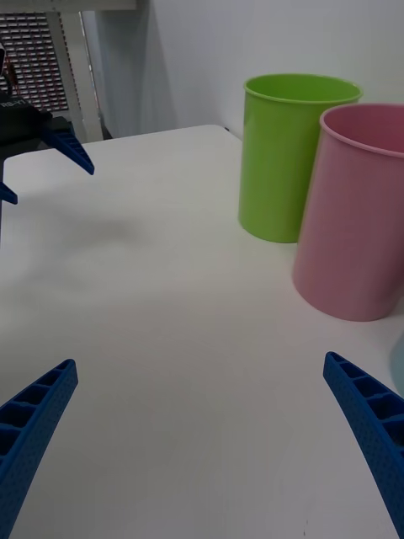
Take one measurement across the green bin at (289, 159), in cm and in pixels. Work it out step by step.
Real size ≈ 26.4 cm
Edge pixels: (296, 242), (303, 74)
Size in the image = √((303 − 296)² + (242 − 74)²) = 168 px
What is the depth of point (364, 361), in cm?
38.4
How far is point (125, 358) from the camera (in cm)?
38.9
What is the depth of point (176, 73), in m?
1.210
